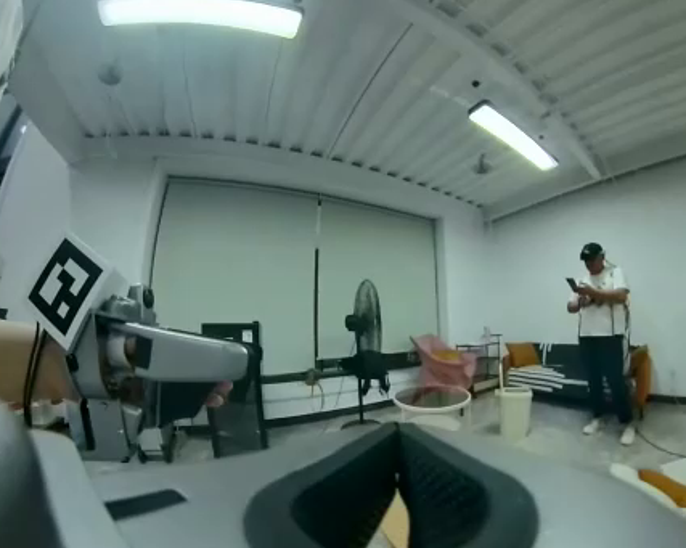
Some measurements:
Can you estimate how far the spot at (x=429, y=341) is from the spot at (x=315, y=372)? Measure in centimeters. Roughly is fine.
151 cm
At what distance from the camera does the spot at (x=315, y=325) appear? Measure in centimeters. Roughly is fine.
284 cm
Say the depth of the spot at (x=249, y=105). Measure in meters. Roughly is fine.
2.08 m
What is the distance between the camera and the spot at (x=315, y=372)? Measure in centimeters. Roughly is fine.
261 cm
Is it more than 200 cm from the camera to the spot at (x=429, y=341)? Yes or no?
yes
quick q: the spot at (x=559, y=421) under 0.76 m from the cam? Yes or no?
no
